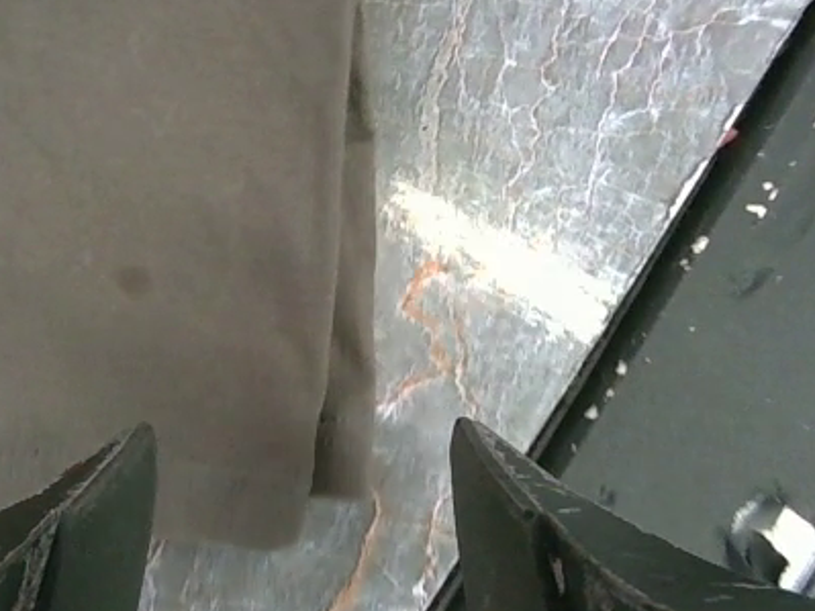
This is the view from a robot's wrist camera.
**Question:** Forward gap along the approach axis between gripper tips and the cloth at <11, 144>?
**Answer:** Around 6.7 cm forward.

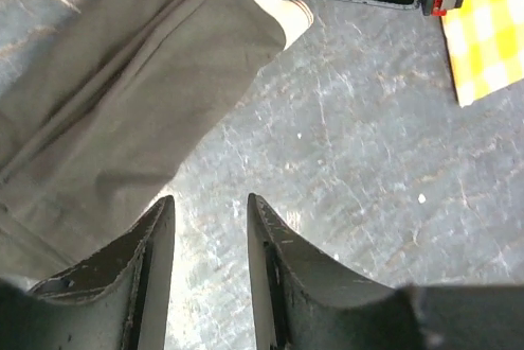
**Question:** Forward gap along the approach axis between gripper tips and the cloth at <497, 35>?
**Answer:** Around 23.1 cm forward.

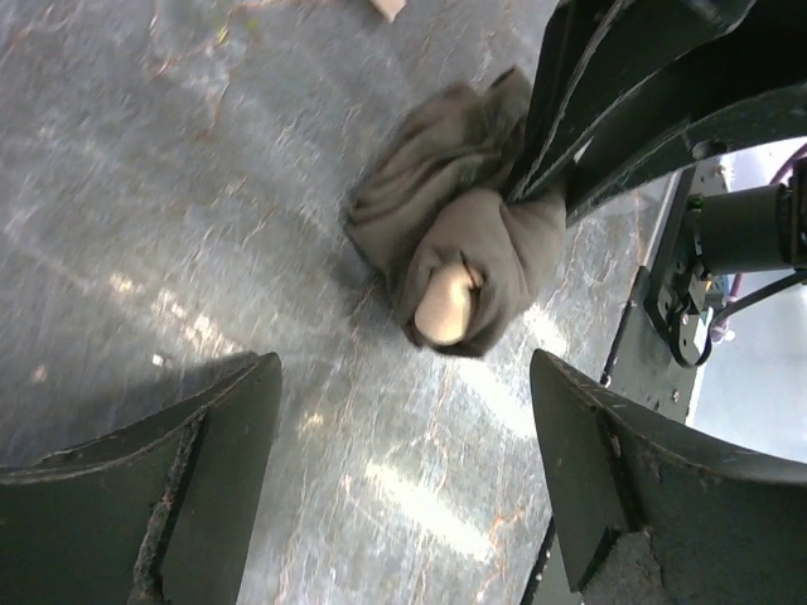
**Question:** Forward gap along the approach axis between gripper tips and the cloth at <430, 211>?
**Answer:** Around 6.2 cm forward.

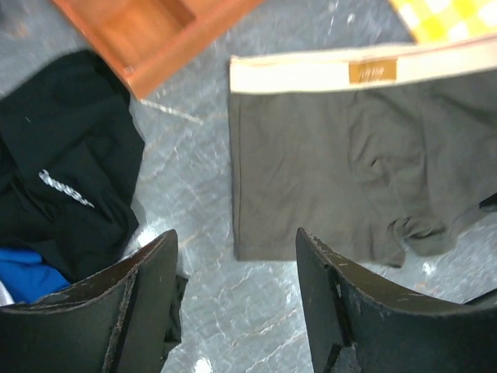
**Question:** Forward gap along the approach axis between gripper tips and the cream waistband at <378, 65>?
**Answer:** Around 26.0 cm forward.

